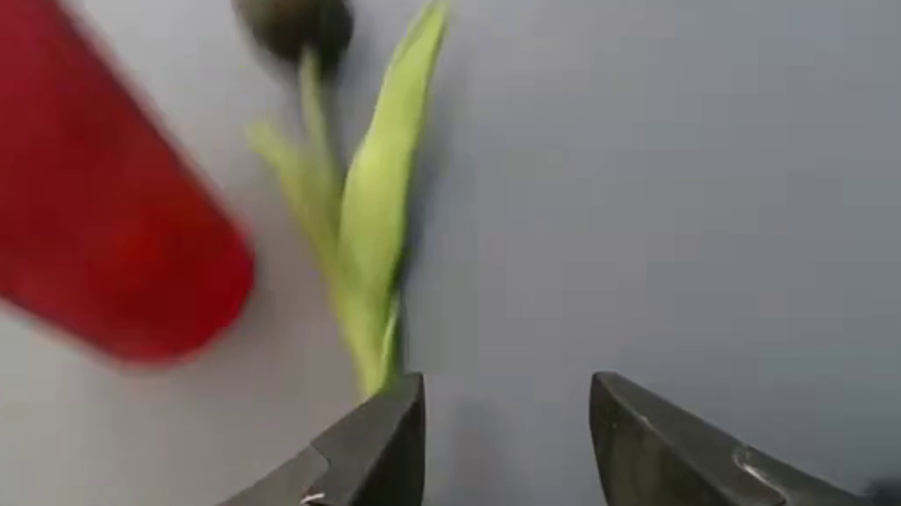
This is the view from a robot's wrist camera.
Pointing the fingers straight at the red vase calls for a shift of 7.6 centimeters left and 4.0 centimeters up.
